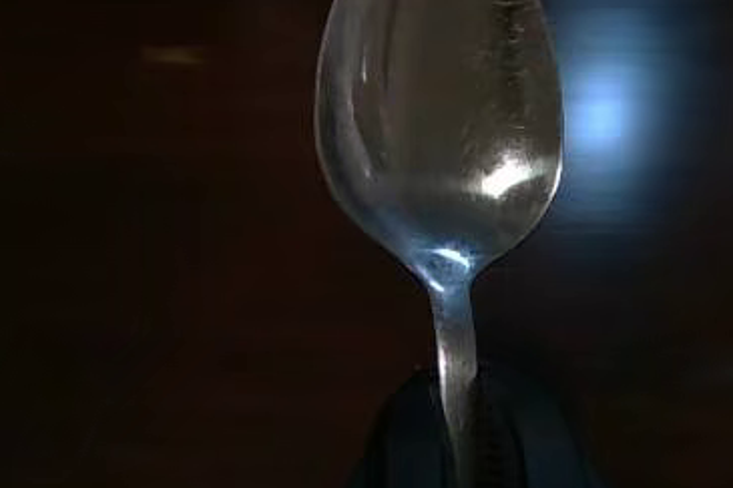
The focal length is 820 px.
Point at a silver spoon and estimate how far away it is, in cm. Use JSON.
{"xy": [438, 87], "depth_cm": 11.9}
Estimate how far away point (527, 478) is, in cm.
7.8
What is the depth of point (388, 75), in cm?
11.8
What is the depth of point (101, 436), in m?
0.180
